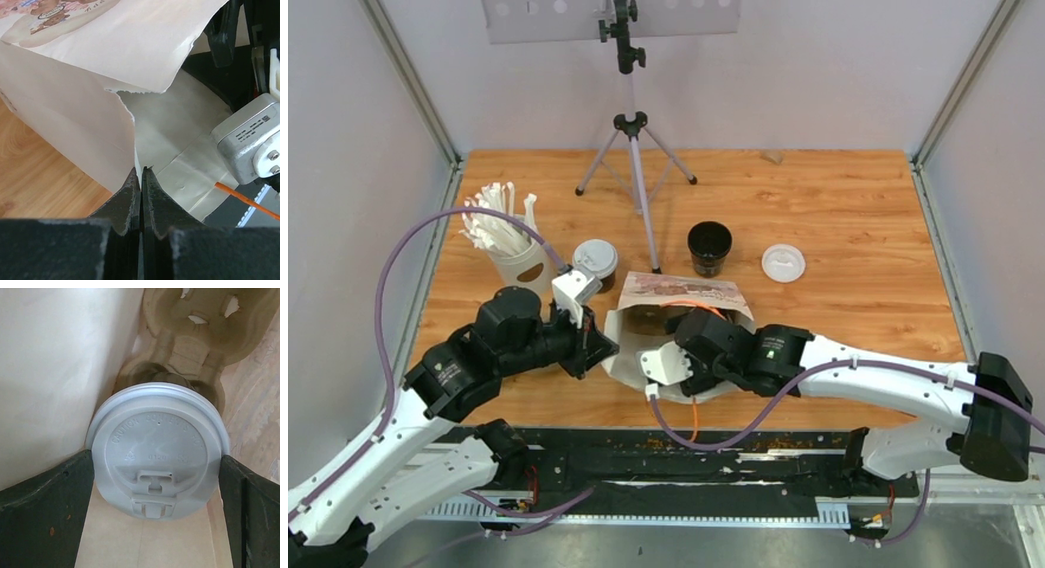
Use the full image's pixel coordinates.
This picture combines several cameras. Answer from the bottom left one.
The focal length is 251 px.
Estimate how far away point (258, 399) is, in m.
0.192
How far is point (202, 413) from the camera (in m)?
0.133
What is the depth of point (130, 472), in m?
0.146
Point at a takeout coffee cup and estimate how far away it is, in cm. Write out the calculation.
Pixel: (157, 445)
Edge pixels: (89, 427), (218, 472)
Apparent size = √((218 − 89)² + (472 − 427)²) = 137 px
Real size ≈ 7.6 cm
Depth = focal length × real size / apparent size = 251 × 7.6 / 137 = 13.9 cm
